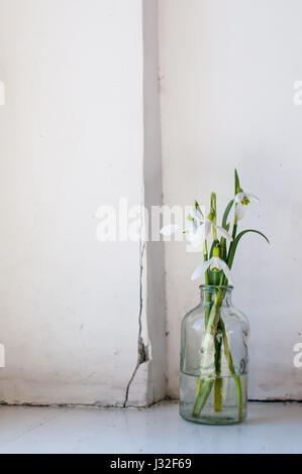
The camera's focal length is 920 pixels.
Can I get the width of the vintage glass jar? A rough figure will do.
Approx. 5 cm
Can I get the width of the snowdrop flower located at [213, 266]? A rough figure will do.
Approx. 3 cm
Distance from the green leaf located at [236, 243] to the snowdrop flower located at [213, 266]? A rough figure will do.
Approx. 4 cm
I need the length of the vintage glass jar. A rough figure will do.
Approx. 10 cm
